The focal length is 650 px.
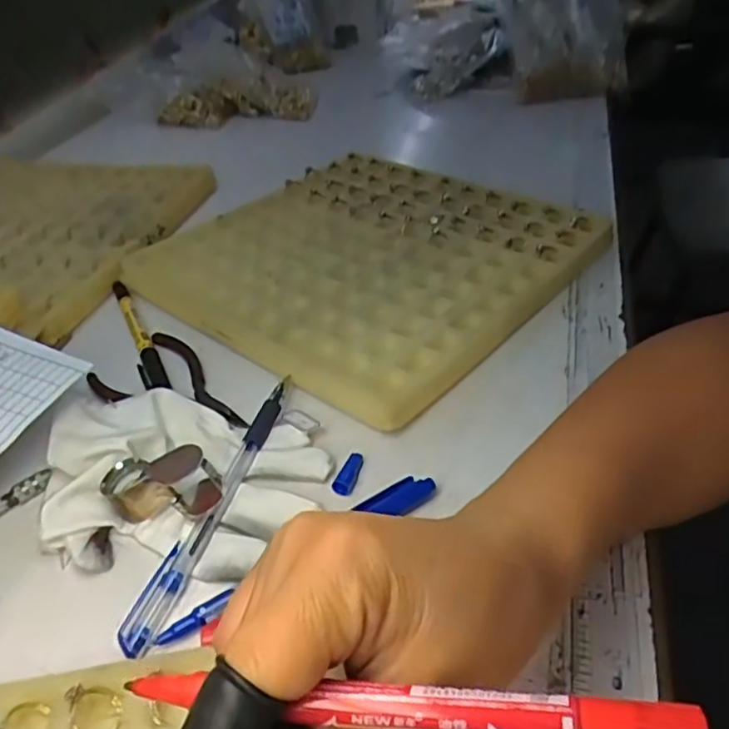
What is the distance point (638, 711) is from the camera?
13.5 cm

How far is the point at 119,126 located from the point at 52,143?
80 mm

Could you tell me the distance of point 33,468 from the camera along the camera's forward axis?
330 millimetres

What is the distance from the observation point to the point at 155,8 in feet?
2.675

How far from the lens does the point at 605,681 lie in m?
0.242

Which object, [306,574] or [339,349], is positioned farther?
[339,349]

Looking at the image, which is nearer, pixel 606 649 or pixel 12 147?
pixel 606 649

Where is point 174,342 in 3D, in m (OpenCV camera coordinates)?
(-0.122, -0.014, 0.417)

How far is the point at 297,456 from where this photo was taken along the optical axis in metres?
0.329

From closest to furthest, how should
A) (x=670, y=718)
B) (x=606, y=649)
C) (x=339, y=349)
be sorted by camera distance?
(x=670, y=718) → (x=606, y=649) → (x=339, y=349)

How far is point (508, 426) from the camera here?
14.01 inches

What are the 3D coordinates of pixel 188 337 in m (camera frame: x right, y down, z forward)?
(-0.117, -0.018, 0.433)

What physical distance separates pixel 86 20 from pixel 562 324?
2.142 ft

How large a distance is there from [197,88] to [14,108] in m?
0.206

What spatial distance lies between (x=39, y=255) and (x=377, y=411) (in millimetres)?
320

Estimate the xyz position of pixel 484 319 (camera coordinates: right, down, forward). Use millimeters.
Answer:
(73, -27, 397)

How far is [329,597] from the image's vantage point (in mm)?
148

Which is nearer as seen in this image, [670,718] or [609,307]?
[670,718]

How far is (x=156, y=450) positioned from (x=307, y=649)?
208 mm

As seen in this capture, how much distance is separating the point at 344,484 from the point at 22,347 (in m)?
0.184

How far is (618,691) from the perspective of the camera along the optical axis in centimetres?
23.9

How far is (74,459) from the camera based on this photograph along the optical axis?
315mm

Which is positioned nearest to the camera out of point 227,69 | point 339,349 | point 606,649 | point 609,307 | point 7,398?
point 606,649
